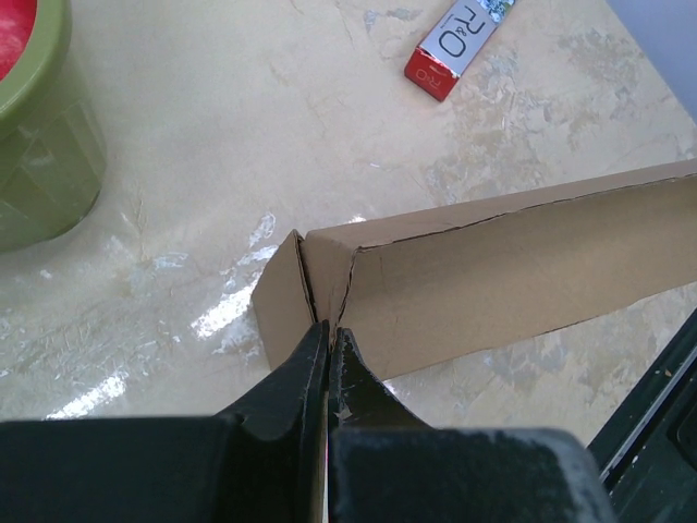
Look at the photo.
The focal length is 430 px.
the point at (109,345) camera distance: 29.2 centimeters
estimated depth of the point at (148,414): 29.0 centimeters
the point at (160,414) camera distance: 29.2 centimeters
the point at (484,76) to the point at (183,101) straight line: 30.4 centimeters
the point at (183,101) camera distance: 34.6 centimeters
